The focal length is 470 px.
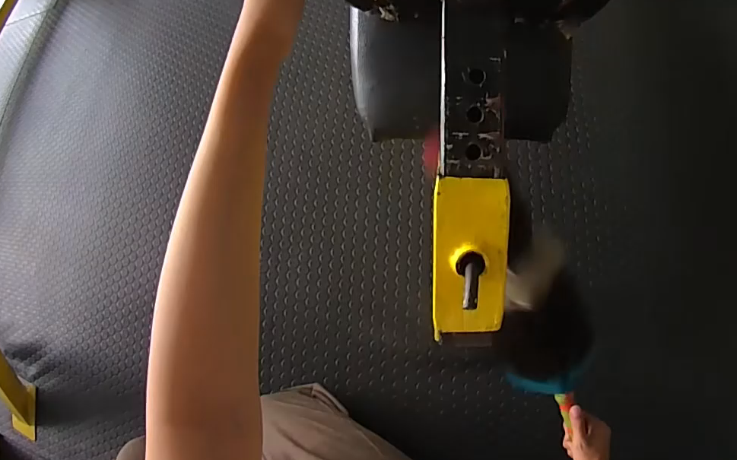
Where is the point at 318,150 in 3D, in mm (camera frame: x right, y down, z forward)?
(-97, -151, 895)

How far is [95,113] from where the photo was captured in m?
1.066

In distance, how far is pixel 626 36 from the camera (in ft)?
2.856

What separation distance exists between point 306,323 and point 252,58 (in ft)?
2.005

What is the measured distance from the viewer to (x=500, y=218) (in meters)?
0.358

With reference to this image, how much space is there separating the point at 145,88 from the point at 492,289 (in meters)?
1.032

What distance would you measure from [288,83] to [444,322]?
0.720 metres

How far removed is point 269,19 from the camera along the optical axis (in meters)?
0.248

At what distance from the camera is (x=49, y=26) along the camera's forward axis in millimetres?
1287

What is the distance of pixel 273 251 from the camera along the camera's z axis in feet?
2.776

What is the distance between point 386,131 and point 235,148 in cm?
29.8

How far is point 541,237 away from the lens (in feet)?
1.564

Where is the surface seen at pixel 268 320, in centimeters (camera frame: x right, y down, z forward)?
(-18.1, 16.2, 81.5)

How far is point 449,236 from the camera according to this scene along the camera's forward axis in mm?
370

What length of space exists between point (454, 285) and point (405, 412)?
0.448 metres

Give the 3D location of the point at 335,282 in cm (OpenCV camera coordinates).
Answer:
(-5.8, 9.2, 81.7)

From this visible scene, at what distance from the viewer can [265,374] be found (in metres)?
0.796
